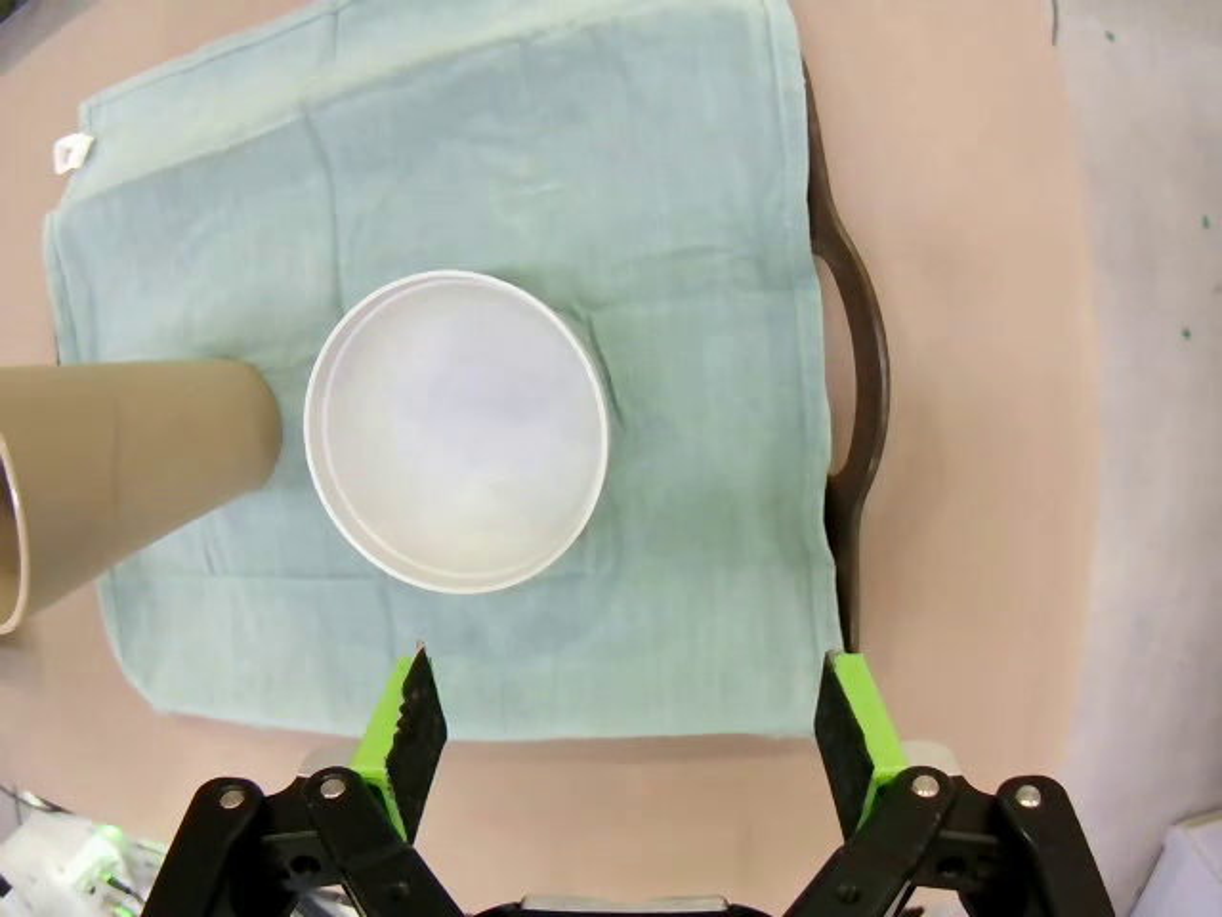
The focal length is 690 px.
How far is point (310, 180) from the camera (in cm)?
26.6
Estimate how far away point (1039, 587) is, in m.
0.27
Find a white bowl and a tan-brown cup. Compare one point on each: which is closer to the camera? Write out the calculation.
White bowl: at (461, 430), depth ≈ 27.8 cm
Tan-brown cup: at (125, 480), depth ≈ 19.2 cm
Depths: 19.2 < 27.8
Closer: tan-brown cup
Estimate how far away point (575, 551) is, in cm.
28.9
